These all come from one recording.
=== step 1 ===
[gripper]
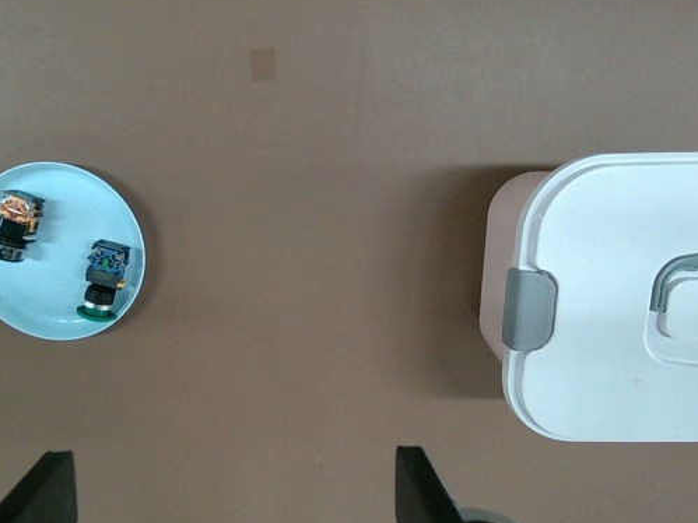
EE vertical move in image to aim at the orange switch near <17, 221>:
Up.
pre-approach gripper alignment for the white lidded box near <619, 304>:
Right 27.6 cm, then up 0.2 cm.
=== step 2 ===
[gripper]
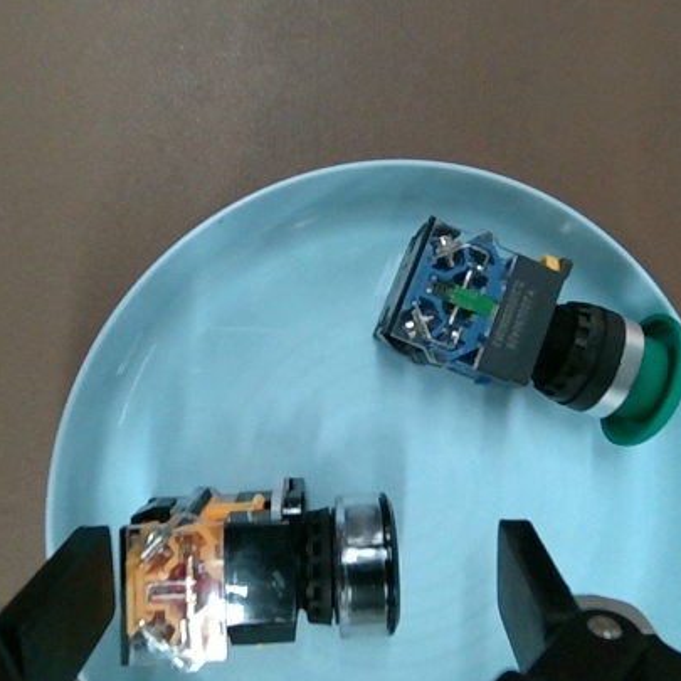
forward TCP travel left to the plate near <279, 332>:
2.9 cm.
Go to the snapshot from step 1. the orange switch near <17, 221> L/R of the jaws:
Left.
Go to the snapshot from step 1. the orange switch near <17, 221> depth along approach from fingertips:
37.1 cm.
